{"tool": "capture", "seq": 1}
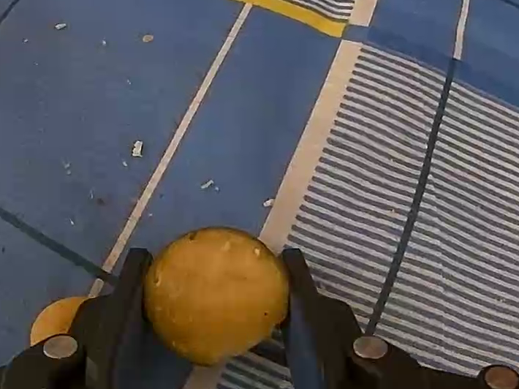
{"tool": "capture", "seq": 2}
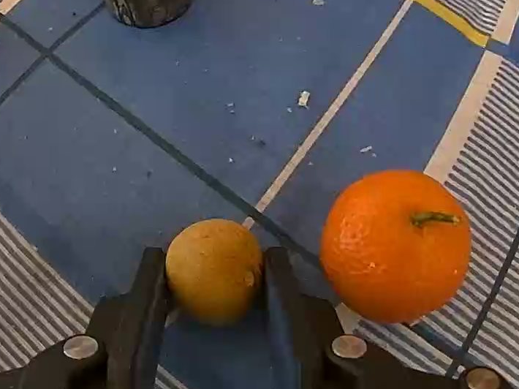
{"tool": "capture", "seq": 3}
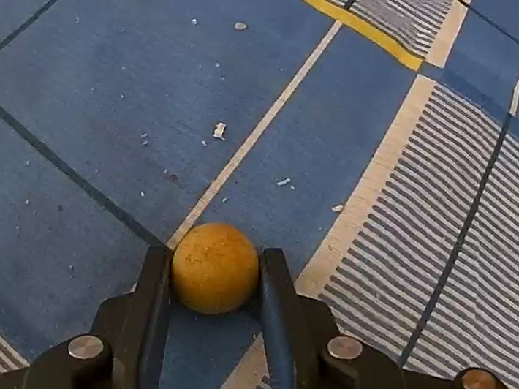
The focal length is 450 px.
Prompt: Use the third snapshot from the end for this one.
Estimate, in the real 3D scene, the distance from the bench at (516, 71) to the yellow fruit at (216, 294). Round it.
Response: 5 inches

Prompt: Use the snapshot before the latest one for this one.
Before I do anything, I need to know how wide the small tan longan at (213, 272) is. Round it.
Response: 1 inch

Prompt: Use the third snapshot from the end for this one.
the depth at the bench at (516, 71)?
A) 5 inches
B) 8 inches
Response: A) 5 inches

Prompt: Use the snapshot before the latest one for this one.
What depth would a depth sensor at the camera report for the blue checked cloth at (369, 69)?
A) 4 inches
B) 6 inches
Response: B) 6 inches

